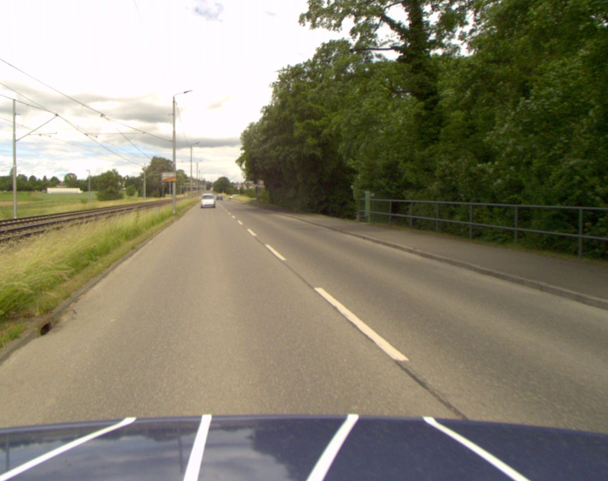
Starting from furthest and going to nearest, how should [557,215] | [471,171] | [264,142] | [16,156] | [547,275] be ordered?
[264,142] > [16,156] > [471,171] > [557,215] > [547,275]

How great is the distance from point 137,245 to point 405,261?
7.78 metres

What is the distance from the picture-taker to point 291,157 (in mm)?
31596

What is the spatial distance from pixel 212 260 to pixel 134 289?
11.4 feet

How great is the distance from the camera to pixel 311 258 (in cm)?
1184

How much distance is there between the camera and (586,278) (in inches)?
378

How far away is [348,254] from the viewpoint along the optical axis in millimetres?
12859

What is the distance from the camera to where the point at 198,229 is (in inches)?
774

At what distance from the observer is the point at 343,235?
18.4 m

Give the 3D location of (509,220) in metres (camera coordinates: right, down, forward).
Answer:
(5.72, -0.68, 14.31)

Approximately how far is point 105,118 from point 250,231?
1705 centimetres

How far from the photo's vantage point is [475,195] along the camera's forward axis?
15.3m

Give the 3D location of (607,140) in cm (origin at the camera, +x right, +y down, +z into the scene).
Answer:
(577, -204, 999)

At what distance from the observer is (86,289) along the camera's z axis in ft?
23.3

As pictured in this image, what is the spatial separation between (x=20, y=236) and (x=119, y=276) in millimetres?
11628

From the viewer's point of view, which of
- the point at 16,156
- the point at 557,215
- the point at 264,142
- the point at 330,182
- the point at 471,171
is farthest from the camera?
the point at 330,182

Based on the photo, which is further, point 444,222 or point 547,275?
point 444,222

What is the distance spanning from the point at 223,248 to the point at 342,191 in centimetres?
2276

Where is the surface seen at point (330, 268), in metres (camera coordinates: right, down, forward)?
(0.46, 0.60, 10.27)

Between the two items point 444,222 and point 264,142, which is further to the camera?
point 264,142

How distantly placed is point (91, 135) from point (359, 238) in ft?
70.9

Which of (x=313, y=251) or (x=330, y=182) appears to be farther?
(x=330, y=182)

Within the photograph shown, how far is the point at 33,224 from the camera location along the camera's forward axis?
20664 mm
